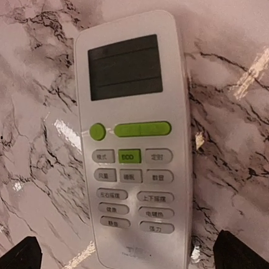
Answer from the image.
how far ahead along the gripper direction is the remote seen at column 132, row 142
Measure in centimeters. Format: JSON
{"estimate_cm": 2.6}

